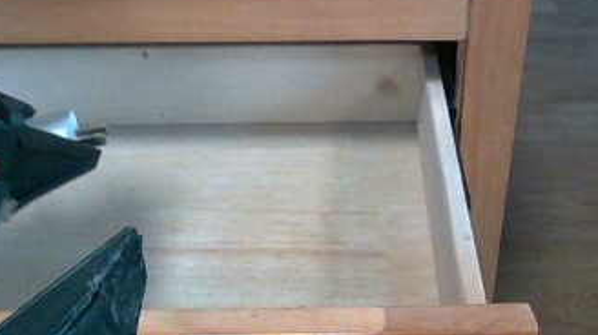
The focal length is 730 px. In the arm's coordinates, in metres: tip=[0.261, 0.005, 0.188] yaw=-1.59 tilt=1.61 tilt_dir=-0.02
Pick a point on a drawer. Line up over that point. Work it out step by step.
Drawer: at (449, 186)
Going straight down, the gripper lands: below the image
Offset right in the image ≈ 0.032 m
Offset up in the image ≈ 0.234 m
Image right, in the arm's axes = (cos(yaw), sin(yaw)) = (cos(-1.59), sin(-1.59)) = (-0.019, -1.000)
Image up, in the arm's axes = (-sin(yaw), cos(yaw)) = (1.000, -0.019)
Move = offset right × image right + offset up × image up = 0.032 × (-0.019, -1.000) + 0.234 × (1.000, -0.019) = (0.233, -0.036) m
Goal = tip + move = (0.261, 0.005) + (0.233, -0.036) = (0.494, -0.031) m
Length of the move = √(0.233² + (-0.036)²) = 0.236 m
Lined up before the move (within 0.02 m)? 0.236 ≥ 0.02, so no
